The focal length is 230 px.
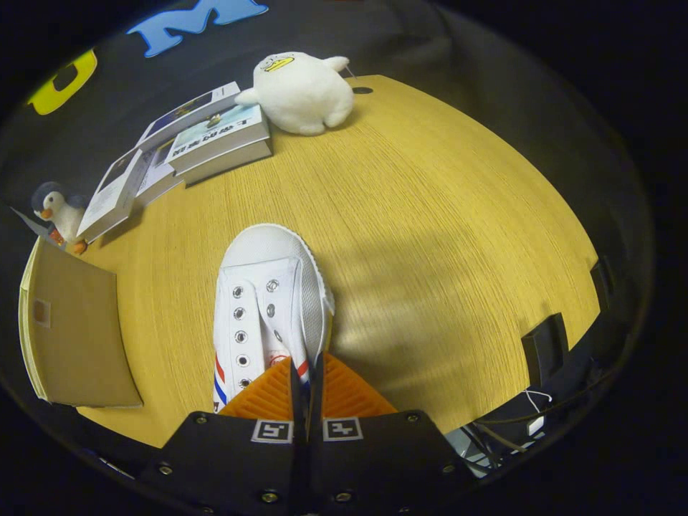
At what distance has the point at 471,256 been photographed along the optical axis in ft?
0.71

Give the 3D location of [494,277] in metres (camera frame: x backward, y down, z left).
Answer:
(-0.206, 0.021, -0.157)

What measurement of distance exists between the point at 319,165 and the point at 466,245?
0.21 m

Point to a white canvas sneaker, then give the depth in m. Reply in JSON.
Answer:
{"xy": [264, 301], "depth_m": 0.138}

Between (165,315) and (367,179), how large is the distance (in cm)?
32.4

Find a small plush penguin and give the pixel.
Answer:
[56,211]

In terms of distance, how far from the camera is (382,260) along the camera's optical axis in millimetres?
227

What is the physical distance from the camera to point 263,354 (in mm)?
126

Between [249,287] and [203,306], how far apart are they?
0.440ft

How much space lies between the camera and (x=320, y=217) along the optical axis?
256mm

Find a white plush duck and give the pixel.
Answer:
(300, 89)

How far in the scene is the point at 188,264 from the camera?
25.5cm

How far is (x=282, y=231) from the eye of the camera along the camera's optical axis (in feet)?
0.52

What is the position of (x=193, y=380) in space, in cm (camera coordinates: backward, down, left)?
(-19.3, 16.2, 16.7)

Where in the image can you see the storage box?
(74,337)

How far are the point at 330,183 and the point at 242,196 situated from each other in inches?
4.78

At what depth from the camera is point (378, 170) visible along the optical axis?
0.906 feet

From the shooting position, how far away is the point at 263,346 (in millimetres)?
129

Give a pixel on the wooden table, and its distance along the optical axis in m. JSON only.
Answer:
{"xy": [429, 236], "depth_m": 0.231}

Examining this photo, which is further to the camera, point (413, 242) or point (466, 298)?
point (413, 242)

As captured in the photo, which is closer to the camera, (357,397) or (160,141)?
(357,397)

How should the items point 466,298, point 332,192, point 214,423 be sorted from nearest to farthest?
point 214,423, point 466,298, point 332,192
